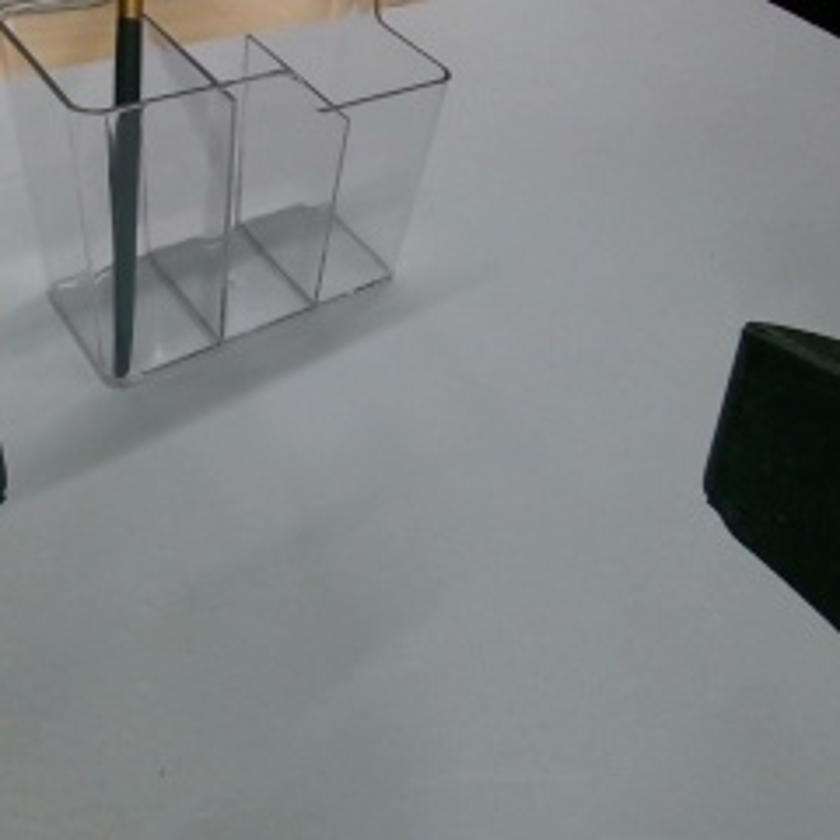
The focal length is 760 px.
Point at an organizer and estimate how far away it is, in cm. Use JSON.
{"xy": [278, 124], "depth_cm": 21.2}
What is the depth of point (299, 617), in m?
0.213
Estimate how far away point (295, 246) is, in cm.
25.5
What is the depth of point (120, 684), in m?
0.196
